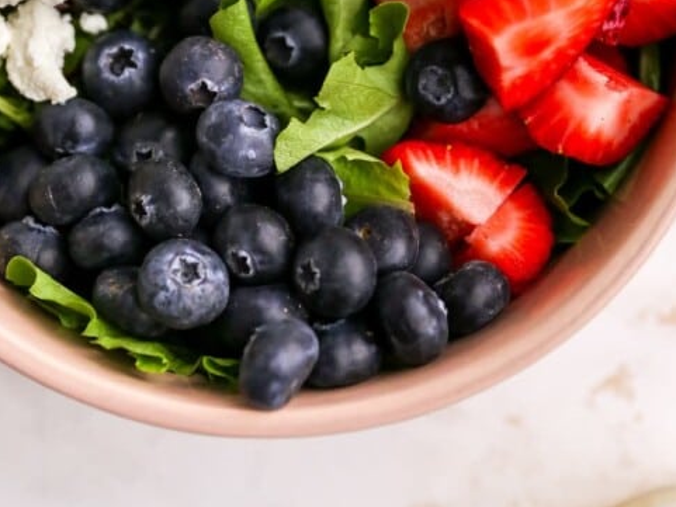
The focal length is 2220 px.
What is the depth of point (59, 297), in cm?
40.2
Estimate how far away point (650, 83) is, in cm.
42.0
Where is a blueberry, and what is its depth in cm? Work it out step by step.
Pixel: (411, 319)
Edges: (395, 273), (423, 363)
Size in the image = √((423 - 395)² + (363 - 273)²) = 94 px
Real size ≈ 1.7 cm
Distance = focal length × real size / size in the image = 2220 × 1.7 / 94 = 40.1 cm
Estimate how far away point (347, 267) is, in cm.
39.4
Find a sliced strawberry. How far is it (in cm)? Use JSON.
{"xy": [537, 27], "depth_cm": 40.7}
